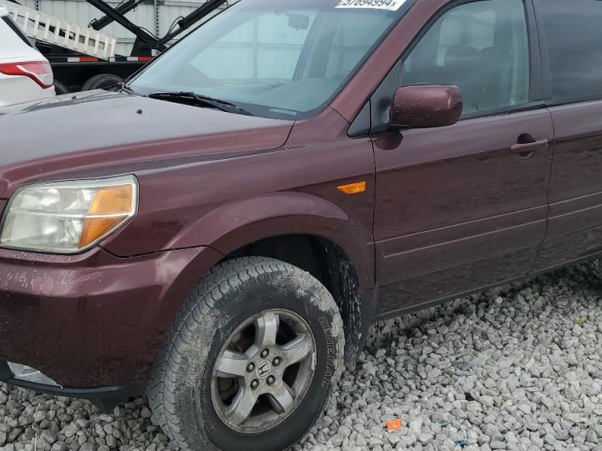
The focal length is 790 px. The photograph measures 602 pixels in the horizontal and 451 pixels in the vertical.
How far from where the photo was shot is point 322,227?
115 inches

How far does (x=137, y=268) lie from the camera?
8.29 feet

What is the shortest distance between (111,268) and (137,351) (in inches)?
11.6

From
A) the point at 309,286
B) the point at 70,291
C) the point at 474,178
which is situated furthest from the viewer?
the point at 474,178

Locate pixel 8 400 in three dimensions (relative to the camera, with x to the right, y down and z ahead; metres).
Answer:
(-1.27, 0.76, 3.44)

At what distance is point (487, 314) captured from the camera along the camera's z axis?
15.0ft

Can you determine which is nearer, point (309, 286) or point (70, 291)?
point (70, 291)

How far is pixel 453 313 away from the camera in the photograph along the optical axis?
4.55 metres

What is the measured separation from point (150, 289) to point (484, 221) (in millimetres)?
1667

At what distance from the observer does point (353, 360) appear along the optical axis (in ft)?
10.9

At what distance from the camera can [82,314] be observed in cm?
246

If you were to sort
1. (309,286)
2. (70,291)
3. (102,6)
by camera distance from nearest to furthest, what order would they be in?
(70,291) → (309,286) → (102,6)

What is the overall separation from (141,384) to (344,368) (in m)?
0.91

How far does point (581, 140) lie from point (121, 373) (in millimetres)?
2539

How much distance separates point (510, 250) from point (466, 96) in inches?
30.7

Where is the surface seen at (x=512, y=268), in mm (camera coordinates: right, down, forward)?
(1024, 211, 3816)

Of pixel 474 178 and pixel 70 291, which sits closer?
pixel 70 291

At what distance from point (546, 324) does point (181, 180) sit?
8.79 ft

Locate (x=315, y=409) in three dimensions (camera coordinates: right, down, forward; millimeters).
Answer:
(56, 713, 3069)

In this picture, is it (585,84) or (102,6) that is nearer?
(585,84)

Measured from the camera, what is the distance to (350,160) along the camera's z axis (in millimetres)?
3013

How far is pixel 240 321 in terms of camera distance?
9.03 ft

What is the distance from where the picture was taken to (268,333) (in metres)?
2.84
